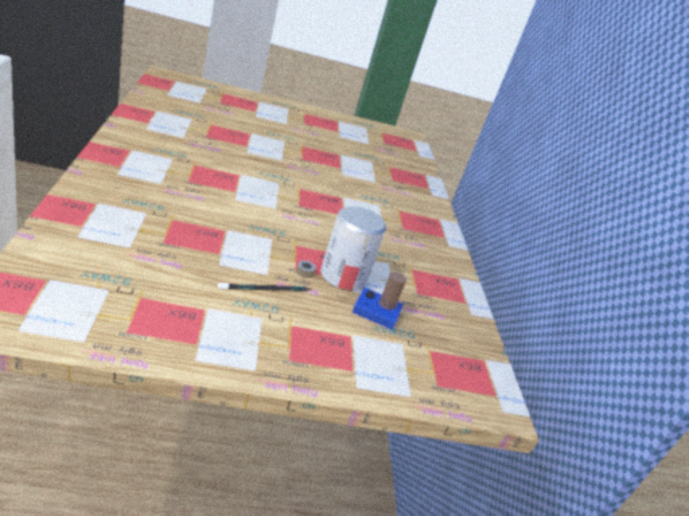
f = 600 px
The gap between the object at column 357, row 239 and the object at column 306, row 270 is 0.4 inches.
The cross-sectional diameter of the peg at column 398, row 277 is 1.0 inches.
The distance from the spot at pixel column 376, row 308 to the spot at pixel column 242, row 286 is 7.6 inches.
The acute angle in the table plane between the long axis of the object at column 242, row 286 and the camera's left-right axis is 17 deg.
